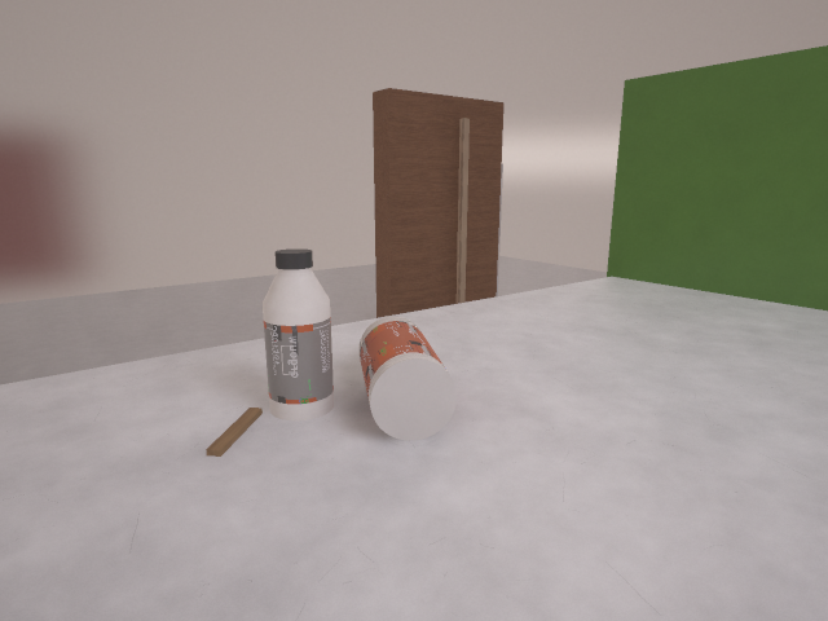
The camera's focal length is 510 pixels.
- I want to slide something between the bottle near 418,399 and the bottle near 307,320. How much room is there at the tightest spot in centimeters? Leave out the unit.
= 2.6
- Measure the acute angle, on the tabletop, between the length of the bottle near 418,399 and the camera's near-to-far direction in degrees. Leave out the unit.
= 10
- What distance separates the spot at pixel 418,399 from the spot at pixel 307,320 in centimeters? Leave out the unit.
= 10.9
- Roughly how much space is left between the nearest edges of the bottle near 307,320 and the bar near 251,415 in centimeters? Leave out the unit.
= 0.7
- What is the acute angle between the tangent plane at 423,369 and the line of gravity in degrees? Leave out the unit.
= 0
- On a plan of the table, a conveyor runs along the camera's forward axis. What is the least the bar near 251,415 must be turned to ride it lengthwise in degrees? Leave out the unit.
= 7
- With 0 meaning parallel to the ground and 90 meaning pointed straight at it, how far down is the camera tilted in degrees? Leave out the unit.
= 14
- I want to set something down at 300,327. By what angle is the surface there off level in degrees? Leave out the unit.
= 90
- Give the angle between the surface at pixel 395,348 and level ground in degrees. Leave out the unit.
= 17
